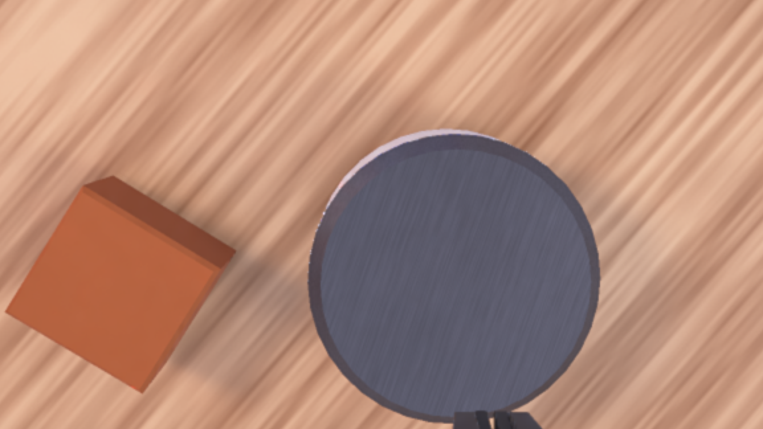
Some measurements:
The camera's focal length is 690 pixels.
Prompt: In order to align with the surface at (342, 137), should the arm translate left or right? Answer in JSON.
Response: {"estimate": "left"}

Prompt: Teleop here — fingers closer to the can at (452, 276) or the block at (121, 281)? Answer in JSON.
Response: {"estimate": "can"}

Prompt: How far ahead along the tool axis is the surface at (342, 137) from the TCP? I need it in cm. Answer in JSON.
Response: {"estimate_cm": 12.5}

